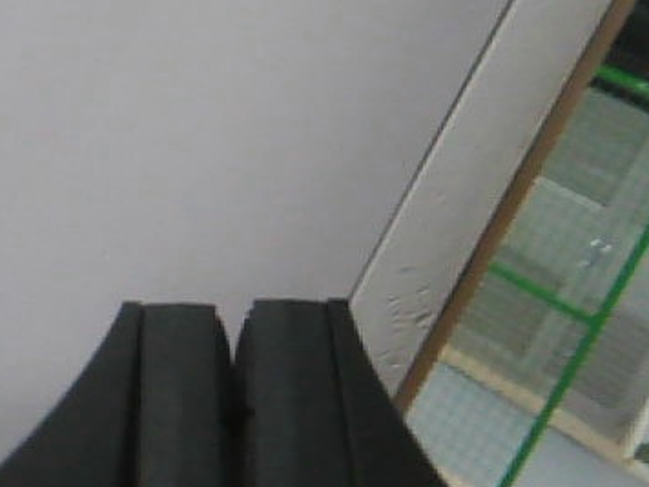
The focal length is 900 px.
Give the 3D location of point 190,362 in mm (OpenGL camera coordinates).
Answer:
(-15, -13, -100)

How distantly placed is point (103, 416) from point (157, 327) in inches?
0.65

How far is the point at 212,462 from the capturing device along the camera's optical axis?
89 millimetres

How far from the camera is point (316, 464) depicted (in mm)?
89

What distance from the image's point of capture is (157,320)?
106 mm

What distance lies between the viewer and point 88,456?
0.277 feet

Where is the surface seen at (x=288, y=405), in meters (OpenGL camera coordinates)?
(-0.004, -0.017, -0.096)

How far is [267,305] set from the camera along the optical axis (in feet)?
0.377

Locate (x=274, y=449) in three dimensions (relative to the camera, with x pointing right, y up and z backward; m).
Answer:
(-0.005, -0.020, -0.090)

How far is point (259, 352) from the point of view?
4.03 inches

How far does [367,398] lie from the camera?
0.102m

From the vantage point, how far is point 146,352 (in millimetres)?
101

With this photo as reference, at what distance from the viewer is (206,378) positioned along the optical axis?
0.098 meters
